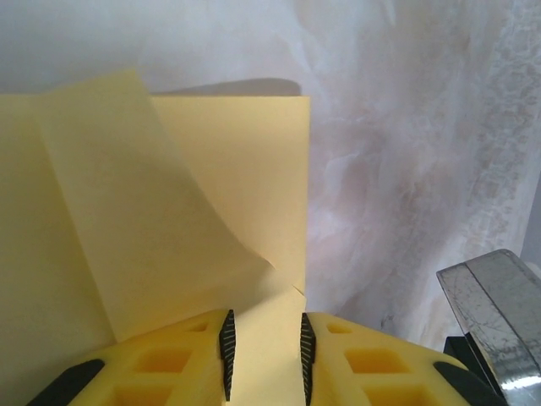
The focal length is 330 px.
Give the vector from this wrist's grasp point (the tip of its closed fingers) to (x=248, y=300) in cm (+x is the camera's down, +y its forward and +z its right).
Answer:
(-0.7, 0.1, -0.6)

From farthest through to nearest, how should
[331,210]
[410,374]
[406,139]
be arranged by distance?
1. [406,139]
2. [331,210]
3. [410,374]

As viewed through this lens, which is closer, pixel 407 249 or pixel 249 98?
pixel 249 98

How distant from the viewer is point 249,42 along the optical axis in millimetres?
81

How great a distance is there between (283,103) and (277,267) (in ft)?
0.156

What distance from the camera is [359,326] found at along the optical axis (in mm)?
80

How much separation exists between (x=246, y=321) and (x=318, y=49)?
0.272 feet

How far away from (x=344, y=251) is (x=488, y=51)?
0.557 feet

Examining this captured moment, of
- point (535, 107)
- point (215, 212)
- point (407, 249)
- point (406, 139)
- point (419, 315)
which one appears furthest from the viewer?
point (535, 107)

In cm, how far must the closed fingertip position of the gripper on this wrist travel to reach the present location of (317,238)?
3.8

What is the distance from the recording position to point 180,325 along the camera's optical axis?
0.261 feet

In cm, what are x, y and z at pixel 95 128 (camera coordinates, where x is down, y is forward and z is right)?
(-1.4, 5.9, -3.0)

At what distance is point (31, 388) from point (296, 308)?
0.245ft

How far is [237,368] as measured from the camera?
3.95 inches

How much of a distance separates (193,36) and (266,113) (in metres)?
0.025

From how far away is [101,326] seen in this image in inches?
2.70

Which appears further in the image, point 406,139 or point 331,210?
point 406,139

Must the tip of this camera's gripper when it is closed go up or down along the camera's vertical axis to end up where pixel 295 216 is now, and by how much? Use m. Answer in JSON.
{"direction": "up", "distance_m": 0.031}

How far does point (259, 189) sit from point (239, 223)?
0.010 metres

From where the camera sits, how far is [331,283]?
0.432 feet

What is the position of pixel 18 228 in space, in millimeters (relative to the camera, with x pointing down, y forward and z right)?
(4, 56, -42)

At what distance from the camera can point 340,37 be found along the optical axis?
0.341 feet

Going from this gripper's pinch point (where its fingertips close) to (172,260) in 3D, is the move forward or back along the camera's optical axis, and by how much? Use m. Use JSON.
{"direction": "back", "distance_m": 0.019}

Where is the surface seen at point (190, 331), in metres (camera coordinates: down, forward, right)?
(0.029, 0.076, -0.017)

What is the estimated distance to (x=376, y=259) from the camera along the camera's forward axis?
0.155 meters

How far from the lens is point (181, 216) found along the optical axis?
74mm

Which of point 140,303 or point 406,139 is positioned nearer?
point 140,303
